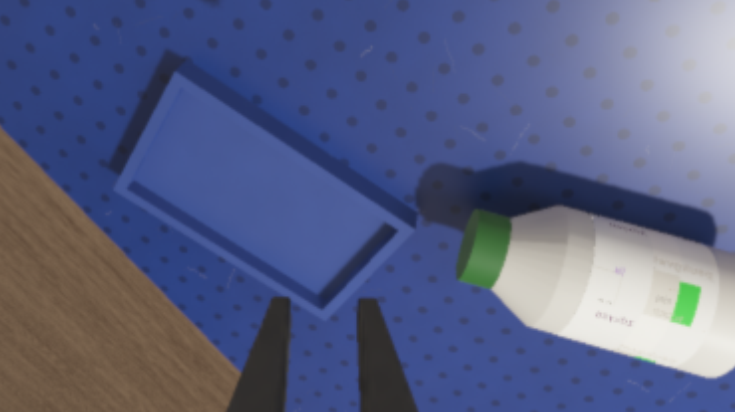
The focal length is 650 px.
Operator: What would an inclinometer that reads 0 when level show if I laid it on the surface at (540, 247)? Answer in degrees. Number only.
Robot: 60
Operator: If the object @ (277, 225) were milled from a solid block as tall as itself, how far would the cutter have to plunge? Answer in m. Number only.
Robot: 0.008
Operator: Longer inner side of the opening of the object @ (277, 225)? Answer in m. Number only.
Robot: 0.110
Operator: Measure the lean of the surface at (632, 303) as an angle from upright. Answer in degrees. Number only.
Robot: 65
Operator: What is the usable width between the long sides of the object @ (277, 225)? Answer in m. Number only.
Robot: 0.064
